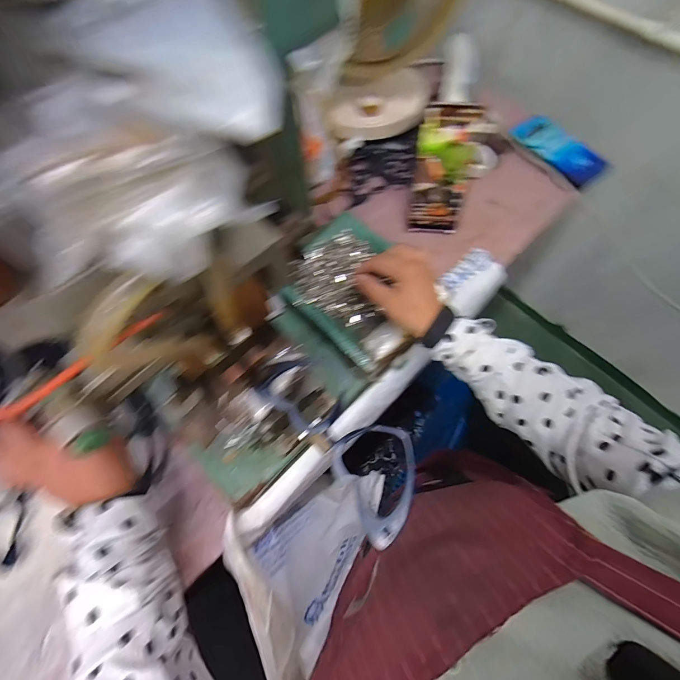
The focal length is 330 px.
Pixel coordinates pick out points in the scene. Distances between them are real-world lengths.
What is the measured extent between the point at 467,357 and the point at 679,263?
77.7 cm

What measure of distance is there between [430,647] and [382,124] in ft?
2.03

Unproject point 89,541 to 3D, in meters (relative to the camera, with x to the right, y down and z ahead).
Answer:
(-0.212, 0.171, 0.280)

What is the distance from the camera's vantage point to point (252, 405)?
10.11 inches

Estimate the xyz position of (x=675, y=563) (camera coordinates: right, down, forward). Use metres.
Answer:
(0.183, 0.122, 0.181)

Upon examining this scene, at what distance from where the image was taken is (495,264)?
502mm

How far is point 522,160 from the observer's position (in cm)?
57.5

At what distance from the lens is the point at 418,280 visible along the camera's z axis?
1.197 ft

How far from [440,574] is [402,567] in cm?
3.8

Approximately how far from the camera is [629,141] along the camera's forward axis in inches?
29.77

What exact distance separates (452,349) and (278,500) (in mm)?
275

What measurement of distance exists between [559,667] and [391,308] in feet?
0.93

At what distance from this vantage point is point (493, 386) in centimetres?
34.9

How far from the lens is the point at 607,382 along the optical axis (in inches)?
46.76

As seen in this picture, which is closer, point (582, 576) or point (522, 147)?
point (582, 576)

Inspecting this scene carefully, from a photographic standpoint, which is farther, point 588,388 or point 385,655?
point 588,388

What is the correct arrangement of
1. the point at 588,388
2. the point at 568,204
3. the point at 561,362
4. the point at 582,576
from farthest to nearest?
the point at 561,362, the point at 568,204, the point at 588,388, the point at 582,576

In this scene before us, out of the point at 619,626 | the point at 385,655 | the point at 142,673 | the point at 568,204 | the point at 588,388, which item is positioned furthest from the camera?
the point at 568,204

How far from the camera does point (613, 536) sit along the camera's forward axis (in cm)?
21.2

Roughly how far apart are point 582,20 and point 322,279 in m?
0.84

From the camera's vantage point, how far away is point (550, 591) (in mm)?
197

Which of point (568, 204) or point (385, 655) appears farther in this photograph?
point (568, 204)

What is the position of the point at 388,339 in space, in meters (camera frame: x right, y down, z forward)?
(0.058, -0.001, 0.395)
